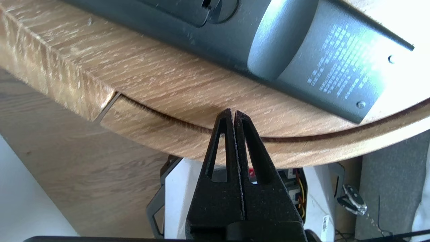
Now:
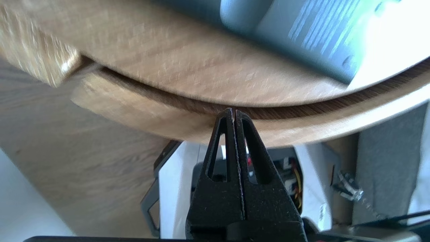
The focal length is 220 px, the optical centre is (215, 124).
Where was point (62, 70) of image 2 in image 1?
[100, 108]
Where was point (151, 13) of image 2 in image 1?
[182, 55]
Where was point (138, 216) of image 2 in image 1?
[142, 220]
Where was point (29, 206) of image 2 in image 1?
[36, 206]
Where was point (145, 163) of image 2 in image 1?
[150, 168]
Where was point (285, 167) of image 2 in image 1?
[289, 176]
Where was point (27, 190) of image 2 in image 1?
[35, 190]
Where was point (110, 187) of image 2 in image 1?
[116, 190]
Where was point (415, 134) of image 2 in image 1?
[421, 149]
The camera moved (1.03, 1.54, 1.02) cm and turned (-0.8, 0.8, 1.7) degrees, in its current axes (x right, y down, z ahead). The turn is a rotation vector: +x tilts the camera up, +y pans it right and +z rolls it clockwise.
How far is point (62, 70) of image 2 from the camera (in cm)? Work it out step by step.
Same point in image 1: (100, 108)
Lens distortion: small
Without the rotation = (100, 108) rotated by (0.8, -0.8, -1.7) degrees = (95, 108)
Shift in y = 108 - 70 = 38 px
Pixels from centre = 108 - 124 = -16 px
Depth = (focal length * move down - pixels from centre * move ahead) / shift = (220 * 1.54 - (-16) * 1.02) / 38 = (338.8 - (-16.32)) / 38 = 355.12 / 38 = 9.3 cm
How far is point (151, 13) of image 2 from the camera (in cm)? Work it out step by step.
Same point in image 1: (182, 55)
Lens distortion: small
Without the rotation = (182, 55) rotated by (0.8, -0.8, -1.7) degrees = (177, 53)
Shift in y = 53 - 13 = 40 px
Pixels from centre = 53 - 124 = -71 px
Depth = (focal length * move down - pixels from centre * move ahead) / shift = (220 * 1.54 - (-71) * 1.02) / 40 = (338.8 - (-72.42)) / 40 = 411.22 / 40 = 10.3 cm
